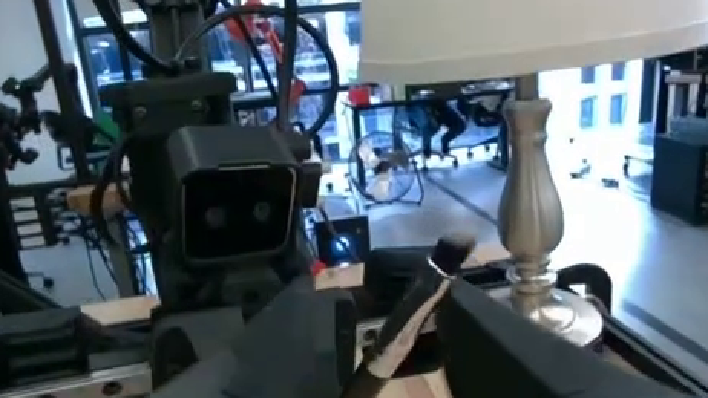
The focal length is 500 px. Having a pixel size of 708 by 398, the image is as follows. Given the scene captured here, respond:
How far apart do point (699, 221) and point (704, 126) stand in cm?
61.9

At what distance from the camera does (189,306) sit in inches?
7.49

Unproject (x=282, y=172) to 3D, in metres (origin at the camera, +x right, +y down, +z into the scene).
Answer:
(-0.027, -0.010, 0.187)

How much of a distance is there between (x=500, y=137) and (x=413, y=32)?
4.70 meters

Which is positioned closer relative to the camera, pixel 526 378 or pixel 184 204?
pixel 526 378

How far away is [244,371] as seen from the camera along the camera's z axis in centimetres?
6.4

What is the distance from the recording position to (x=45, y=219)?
153.1 cm

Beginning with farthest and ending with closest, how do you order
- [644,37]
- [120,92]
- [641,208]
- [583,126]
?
[583,126] > [641,208] > [644,37] > [120,92]

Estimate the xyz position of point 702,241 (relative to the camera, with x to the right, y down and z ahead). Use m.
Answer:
(1.870, 0.227, 2.712)

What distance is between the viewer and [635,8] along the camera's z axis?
29.6cm

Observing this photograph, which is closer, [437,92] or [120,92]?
[120,92]

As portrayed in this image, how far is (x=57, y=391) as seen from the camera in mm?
158

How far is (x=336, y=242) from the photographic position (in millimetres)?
2228

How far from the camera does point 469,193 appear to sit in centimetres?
394.6

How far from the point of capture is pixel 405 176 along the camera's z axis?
4.09m

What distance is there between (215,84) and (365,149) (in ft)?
12.66

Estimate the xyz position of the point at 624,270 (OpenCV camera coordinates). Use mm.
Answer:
(1335, 353, 2488)

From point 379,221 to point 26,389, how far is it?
336.9cm

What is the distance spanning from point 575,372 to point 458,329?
0.089 feet

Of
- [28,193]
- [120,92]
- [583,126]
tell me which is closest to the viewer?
[120,92]

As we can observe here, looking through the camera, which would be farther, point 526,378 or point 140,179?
point 140,179

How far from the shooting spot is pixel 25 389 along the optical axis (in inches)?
6.13

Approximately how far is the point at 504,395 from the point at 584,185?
166.95 inches
